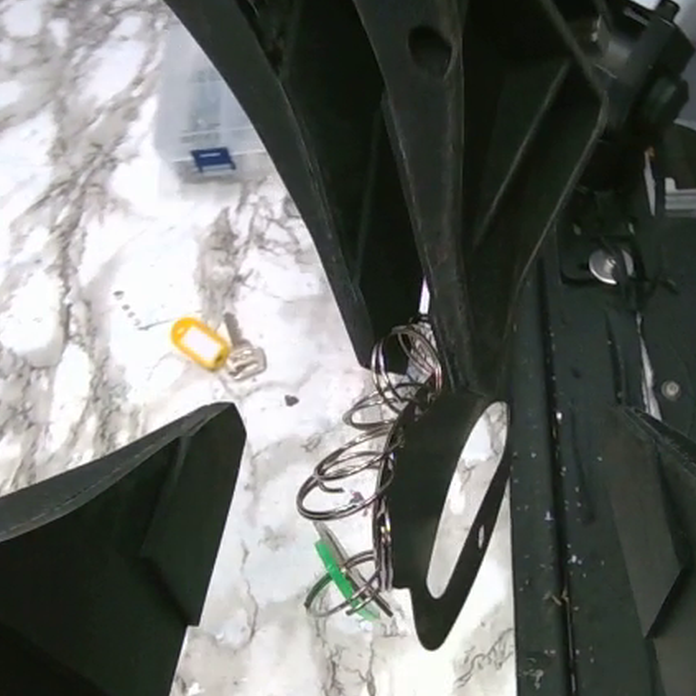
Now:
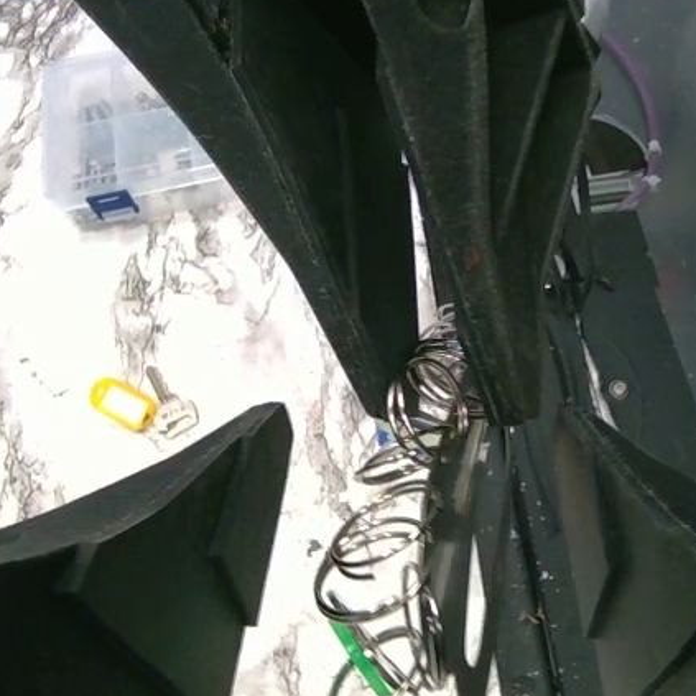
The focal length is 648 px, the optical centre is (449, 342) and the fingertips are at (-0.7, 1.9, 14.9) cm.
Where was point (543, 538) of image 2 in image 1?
[577, 524]
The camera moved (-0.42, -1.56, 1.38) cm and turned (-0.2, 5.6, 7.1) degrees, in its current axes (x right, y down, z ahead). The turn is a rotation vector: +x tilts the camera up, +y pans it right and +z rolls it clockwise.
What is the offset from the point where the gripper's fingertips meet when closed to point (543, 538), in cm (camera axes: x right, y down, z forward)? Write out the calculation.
In image 1: (577, 524)
Lens distortion: small
Corrected for the turn = (577, 524) rotated by (0.2, -5.6, -7.1) degrees = (533, 506)
Disparity in y = 506 - 538 = -32 px
Pixels from centre = 506 - 342 = 164 px
Depth = (focal length * move down - pixels from centre * move ahead) / disparity = (648 * (-1.56) - 164 * 1.38) / (-32) = (-1010.88 - 226.32) / (-32) = -1237.2 / (-32) = 38.7 cm
Right of the camera = (x - centre x) * depth / focal length = (543 - 449) * 38.7 / 648 = 5.6 cm
Down from the camera = (y - centre y) * depth / focal length = (538 - 342) * 38.7 / 648 = 11.7 cm
From the fingertips = (right, down, depth) - fingertips = (5.6, 11.7, 38.7) - (-0.7, 1.9, 14.9) = (6.3, 9.8, 23.8) cm
Between the fingers? no
